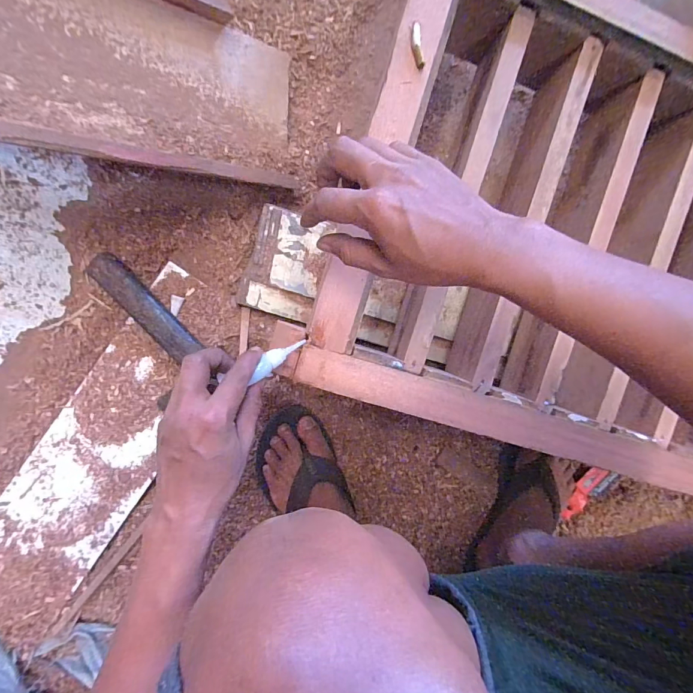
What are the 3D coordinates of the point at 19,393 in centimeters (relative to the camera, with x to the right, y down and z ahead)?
(-41.9, 6.0, 49.0)

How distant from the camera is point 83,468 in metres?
0.510

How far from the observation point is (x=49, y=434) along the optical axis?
1.650ft

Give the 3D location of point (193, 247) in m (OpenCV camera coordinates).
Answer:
(-0.211, -0.136, 0.529)

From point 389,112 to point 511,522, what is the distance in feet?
1.800

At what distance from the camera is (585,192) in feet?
1.528

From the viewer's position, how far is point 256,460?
0.541 metres

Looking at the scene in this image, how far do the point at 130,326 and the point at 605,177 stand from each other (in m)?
0.608

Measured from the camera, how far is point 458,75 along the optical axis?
0.564 meters

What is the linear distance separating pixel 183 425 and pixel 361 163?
0.749ft

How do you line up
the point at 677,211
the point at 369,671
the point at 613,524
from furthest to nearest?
1. the point at 613,524
2. the point at 677,211
3. the point at 369,671

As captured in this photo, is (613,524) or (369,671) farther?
(613,524)

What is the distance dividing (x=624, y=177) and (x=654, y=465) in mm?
335

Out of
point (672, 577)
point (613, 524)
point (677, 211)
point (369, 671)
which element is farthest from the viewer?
point (613, 524)

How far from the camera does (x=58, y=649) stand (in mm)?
508

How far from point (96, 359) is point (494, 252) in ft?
1.695

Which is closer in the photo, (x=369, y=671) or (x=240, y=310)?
(x=369, y=671)

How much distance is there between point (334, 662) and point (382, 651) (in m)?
0.015

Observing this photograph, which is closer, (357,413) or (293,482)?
(293,482)

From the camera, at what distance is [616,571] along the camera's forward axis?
33.0 centimetres

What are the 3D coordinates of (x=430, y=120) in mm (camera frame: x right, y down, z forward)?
(124, -334, 565)

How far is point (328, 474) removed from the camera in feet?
1.700

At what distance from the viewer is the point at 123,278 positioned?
475mm
